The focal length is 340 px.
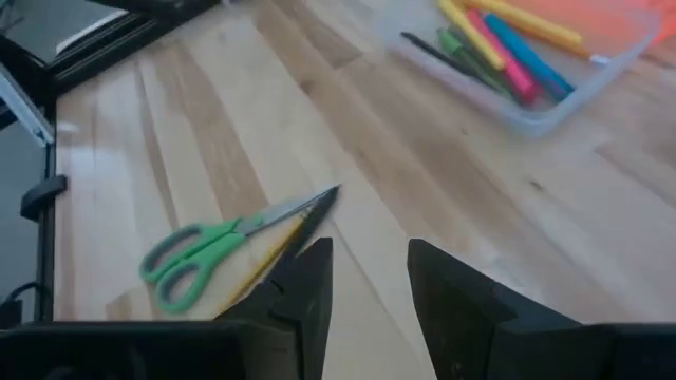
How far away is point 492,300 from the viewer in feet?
0.219

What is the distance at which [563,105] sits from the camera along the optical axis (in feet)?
0.834

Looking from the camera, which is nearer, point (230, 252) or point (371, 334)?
point (371, 334)

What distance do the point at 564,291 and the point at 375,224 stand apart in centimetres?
13.7

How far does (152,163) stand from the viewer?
1.295ft

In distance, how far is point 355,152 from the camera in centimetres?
32.3

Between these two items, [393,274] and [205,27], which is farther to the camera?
[205,27]

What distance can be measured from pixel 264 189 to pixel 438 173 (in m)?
0.161

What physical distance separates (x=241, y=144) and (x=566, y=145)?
303 mm

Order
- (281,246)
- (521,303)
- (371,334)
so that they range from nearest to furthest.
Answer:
(521,303), (371,334), (281,246)

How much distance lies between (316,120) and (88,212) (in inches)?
10.85

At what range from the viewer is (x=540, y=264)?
233mm

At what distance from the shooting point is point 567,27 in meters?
0.315

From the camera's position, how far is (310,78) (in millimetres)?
394

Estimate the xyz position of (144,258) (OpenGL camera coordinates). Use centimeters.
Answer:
(-18.3, -6.2, -32.1)

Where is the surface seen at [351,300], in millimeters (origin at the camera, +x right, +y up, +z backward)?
(9, -80, -255)

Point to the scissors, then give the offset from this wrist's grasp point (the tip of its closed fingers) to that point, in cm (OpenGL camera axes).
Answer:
[227,243], offset (-10.8, -2.6, -19.2)

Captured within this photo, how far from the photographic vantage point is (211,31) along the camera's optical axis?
0.510 metres
